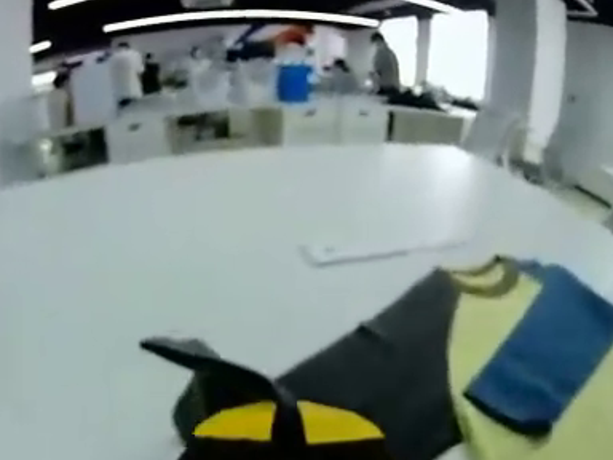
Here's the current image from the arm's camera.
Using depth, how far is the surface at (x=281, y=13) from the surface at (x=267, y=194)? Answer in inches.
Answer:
My estimate is 252.5 in.
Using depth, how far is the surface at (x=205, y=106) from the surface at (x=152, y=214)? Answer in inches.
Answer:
My estimate is 69.8 in.
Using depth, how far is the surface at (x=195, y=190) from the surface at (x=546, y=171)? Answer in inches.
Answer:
My estimate is 142.3 in.
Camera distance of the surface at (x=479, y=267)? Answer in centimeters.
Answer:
41.0 cm.
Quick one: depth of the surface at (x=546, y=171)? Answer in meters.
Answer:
Close to 2.892 m.
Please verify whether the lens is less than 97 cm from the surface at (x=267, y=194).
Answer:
yep
